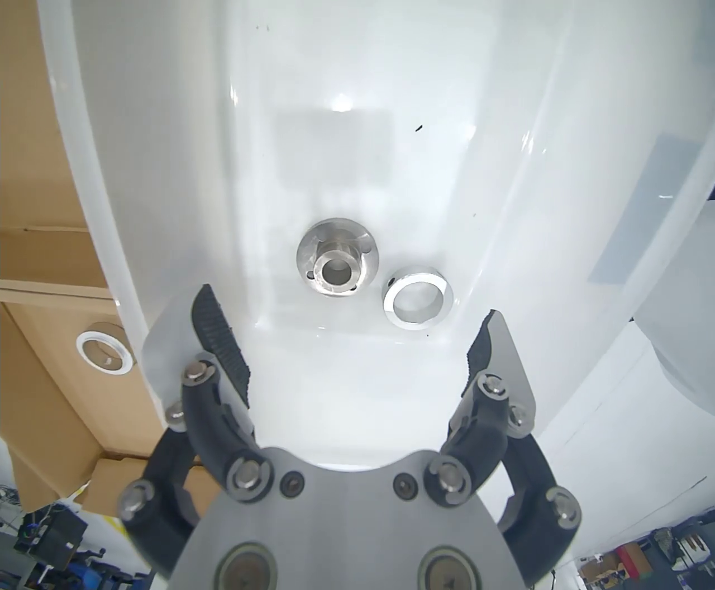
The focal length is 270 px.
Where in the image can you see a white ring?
(105, 350)

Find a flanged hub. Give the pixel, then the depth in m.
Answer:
[338, 264], 0.170 m

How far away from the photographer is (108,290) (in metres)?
0.125

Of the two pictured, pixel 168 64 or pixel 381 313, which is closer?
pixel 168 64

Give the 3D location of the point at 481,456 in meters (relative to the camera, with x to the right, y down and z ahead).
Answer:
(0.034, 0.040, 0.066)

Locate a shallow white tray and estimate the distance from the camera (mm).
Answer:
(168,168), 151 mm

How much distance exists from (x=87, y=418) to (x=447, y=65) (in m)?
0.472

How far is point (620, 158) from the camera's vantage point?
15.4cm

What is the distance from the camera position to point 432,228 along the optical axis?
0.178 meters

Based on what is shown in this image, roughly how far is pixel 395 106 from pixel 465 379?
0.234m

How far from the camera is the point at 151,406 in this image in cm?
27.6

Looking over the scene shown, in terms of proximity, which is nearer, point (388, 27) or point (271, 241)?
point (388, 27)

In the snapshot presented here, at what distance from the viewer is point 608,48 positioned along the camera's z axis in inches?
4.89

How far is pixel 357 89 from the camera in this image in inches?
5.41

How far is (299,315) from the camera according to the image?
21.3 centimetres

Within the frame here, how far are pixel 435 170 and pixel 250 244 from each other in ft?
0.421

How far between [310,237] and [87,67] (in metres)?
0.150

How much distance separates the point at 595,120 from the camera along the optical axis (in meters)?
0.144

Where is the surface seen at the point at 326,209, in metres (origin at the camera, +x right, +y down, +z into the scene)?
(-0.014, -0.057, 0.170)

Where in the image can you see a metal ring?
(416, 297)

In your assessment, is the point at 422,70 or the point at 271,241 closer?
the point at 422,70
